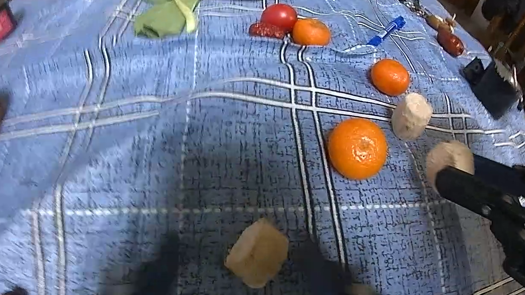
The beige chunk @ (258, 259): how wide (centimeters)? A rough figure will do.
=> 3
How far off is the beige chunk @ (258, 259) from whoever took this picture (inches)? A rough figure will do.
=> 4
